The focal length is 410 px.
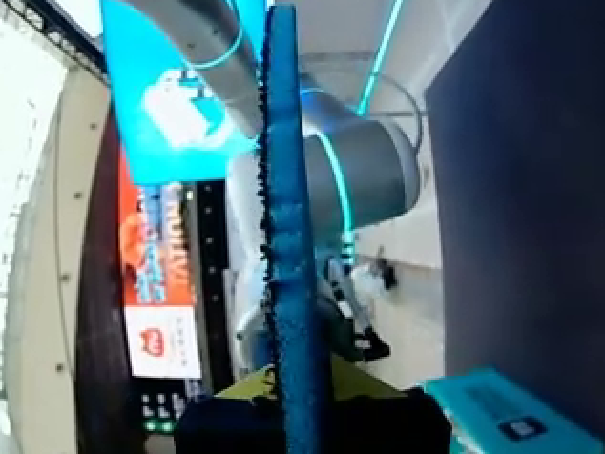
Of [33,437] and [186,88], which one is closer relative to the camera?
[186,88]

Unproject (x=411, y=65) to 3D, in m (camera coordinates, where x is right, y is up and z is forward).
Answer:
(1.074, 1.586, 3.666)

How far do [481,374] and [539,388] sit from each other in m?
0.166

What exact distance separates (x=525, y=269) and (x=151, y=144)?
1.390m

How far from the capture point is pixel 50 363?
191.33 inches

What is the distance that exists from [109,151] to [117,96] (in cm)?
513.0

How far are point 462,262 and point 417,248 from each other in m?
3.483

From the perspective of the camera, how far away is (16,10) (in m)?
3.243

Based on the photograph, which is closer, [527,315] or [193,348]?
[527,315]

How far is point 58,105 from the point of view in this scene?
16.220 feet

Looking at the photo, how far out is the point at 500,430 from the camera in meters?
0.439

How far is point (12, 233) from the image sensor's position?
4.638 m

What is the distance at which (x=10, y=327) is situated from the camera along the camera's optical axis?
15.166 ft

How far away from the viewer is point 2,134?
4075 mm

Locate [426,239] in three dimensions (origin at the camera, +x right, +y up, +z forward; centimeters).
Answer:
(123.3, -13.2, 389.9)

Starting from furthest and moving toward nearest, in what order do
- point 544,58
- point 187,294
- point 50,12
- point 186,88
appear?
point 187,294 → point 50,12 → point 186,88 → point 544,58

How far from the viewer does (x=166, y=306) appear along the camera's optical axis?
6.765 m
